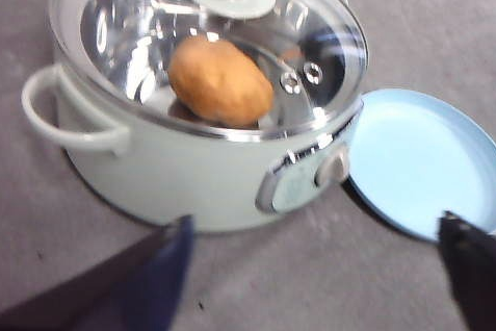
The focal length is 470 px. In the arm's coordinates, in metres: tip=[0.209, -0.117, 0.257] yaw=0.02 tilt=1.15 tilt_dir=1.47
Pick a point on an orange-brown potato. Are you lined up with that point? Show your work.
Orange-brown potato: pixel (217, 80)
Going straight down, the gripper lands: below the picture
Error right in the picture ≈ -0.045 m
Error up in the picture ≈ 0.221 m
Picture right, in the arm's axes = (cos(yaw), sin(yaw)) = (cos(0.02), sin(0.02)) = (1.000, 0.020)
Picture up, in the arm's axes = (-sin(yaw), cos(yaw)) = (-0.020, 1.000)
Move = error right × picture right + error up × picture up = -0.045 × (1.000, 0.020) + 0.221 × (-0.020, 1.000) = (-0.049, 0.220) m
New position = tip + move = (0.209, -0.117) + (-0.049, 0.220) = (0.160, 0.103) m
Length of the move = √((-0.049)² + 0.220²) = 0.225 m
Lined up (within 0.02 m)? 0.225 ≥ 0.02, so no
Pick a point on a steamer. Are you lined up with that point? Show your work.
Steamer: pixel (185, 163)
Going straight down, the gripper lands: below the picture
Error right in the picture ≈ -0.052 m
Error up in the picture ≈ 0.132 m
Picture right, in the arm's axes = (cos(yaw), sin(yaw)) = (cos(0.02), sin(0.02)) = (1.000, 0.020)
Picture up, in the arm's axes = (-sin(yaw), cos(yaw)) = (-0.020, 1.000)
Move = error right × picture right + error up × picture up = -0.052 × (1.000, 0.020) + 0.132 × (-0.020, 1.000) = (-0.055, 0.131) m
New position = tip + move = (0.209, -0.117) + (-0.055, 0.131) = (0.154, 0.014) m
Length of the move = √((-0.055)² + 0.131²) = 0.142 m
Lined up (within 0.02 m)? 0.142 ≥ 0.02, so no
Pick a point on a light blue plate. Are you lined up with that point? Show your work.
Light blue plate: pixel (429, 159)
Going straight down, the gripper lands: below the picture
Error right in the picture ≈ 0.194 m
Error up in the picture ≈ 0.273 m
Picture right, in the arm's axes = (cos(yaw), sin(yaw)) = (cos(0.02), sin(0.02)) = (1.000, 0.020)
Picture up, in the arm's axes = (-sin(yaw), cos(yaw)) = (-0.020, 1.000)
Move = error right × picture right + error up × picture up = 0.194 × (1.000, 0.020) + 0.273 × (-0.020, 1.000) = (0.189, 0.277) m
New position = tip + move = (0.209, -0.117) + (0.189, 0.277) = (0.398, 0.160) m
Length of the move = √(0.189² + 0.277²) = 0.335 m
Lined up (within 0.02 m)? 0.335 ≥ 0.02, so no
